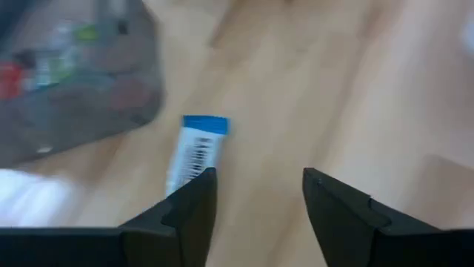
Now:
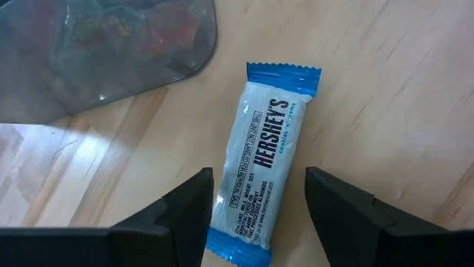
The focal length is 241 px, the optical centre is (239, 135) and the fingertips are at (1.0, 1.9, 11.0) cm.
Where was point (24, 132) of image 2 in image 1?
out of view
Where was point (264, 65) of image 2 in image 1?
[194, 116]
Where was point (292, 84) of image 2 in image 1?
[211, 128]
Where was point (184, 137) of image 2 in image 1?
[137, 173]
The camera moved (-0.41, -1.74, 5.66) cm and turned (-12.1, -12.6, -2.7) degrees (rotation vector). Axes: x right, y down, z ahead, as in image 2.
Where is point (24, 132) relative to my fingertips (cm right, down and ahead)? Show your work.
In image 1: out of view, so can't triangulate
Depth by eye ≈ 18.4 cm
Right of the camera ≈ -16.6 cm
Down from the camera ≈ -0.3 cm
Offset = (right, down, depth) - fingertips = (-16.6, -0.3, 18.4) - (1.0, 1.9, 11.0) = (-17.6, -2.2, 7.4) cm
Is that point where the fingertips would close? no
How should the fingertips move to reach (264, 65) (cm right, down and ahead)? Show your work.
In image 1: (194, 116)
Lens distortion: small
Corrected for the turn = (194, 116) rotated by (12.1, 12.6, 2.7) degrees = (249, 63)
Disparity in x = 249 - 264 = -15 px
Pixels from centre = 249 - 239 = 10 px
Depth = (focal length × move right - pixels from centre × move ahead) / disparity = (241 × (-0.41) - 10 × 5.66) / (-15) = (-98.81 - 56.6) / (-15) = -155.41 / (-15) = 10.4 cm
Right of the camera = (x - centre x) × depth / focal length = (264 - 239) × 10.4 / 241 = 1.1 cm
Down from the camera = (y - centre y) × depth / focal length = (65 - 135) × 10.4 / 241 = -3.0 cm
Offset = (right, down, depth) - fingertips = (1.1, -3.0, 10.4) - (1.0, 1.9, 11.0) = (0.1, -4.9, -0.6) cm
Is that point where the fingertips would close? no
